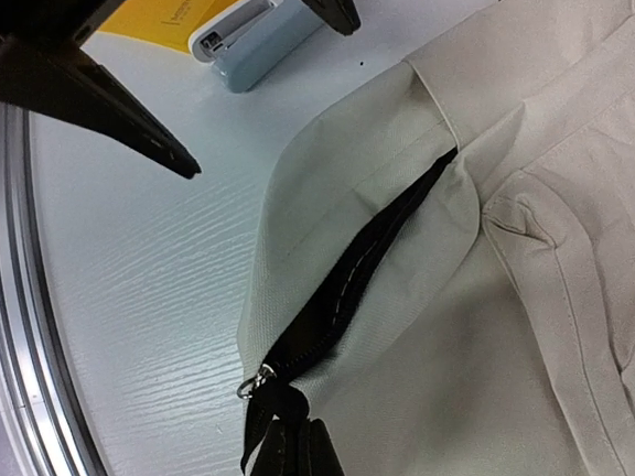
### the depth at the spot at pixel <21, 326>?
Around 231mm.

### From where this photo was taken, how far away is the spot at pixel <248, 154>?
Around 227mm.

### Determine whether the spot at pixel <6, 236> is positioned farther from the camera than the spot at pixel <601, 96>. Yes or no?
Yes.

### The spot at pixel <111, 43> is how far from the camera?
Around 265mm.

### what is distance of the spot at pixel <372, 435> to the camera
Around 175mm.

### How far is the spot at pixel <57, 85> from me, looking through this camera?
Around 83mm.

